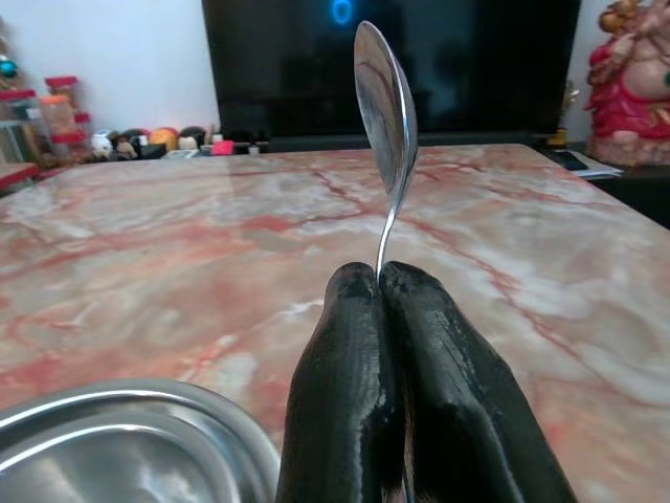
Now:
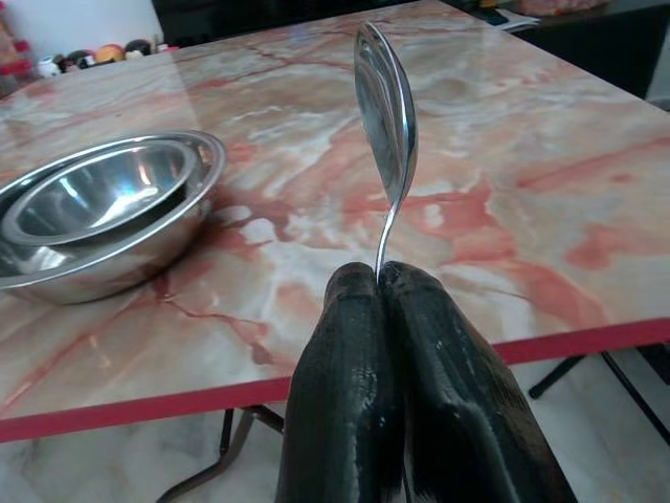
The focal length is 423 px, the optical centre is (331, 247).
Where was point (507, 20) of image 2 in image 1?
[586, 167]
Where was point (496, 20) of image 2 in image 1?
[574, 165]
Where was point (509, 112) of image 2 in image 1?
out of view
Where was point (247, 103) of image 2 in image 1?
[315, 277]
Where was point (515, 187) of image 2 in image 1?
out of view
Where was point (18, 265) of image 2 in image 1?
out of view
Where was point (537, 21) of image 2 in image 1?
[620, 172]
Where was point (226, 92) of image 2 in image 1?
[286, 246]
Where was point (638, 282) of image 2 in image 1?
out of view
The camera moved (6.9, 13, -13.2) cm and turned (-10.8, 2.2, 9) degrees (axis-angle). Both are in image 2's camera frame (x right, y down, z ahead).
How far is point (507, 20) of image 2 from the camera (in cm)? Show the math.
Same point in image 1: (586, 167)
Lens distortion: small
Without the rotation = (586, 167) rotated by (10.8, -2.2, -9) degrees = (557, 43)
Shift in x = 557 - 507 = 50 px
Pixels from centre = 557 - 331 = 226 px
Depth = (focal length · move right - pixels from centre · move ahead) / shift = (423 · 6.9 - 226 · (-13.2)) / 50 = (2918.7 - (-2983.2)) / 50 = 5901.9 / 50 = 118.0 cm
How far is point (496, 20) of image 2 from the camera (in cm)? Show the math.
Same point in image 1: (574, 165)
Lens distortion: small
Without the rotation = (574, 165) rotated by (10.8, -2.2, -9) degrees = (545, 43)
Shift in x = 545 - 496 = 49 px
Pixels from centre = 545 - 331 = 214 px
Depth = (focal length · move right - pixels from centre · move ahead) / shift = (423 · 6.9 - 214 · (-13.2)) / 49 = (2918.7 - (-2824.8)) / 49 = 5743.5 / 49 = 117.2 cm
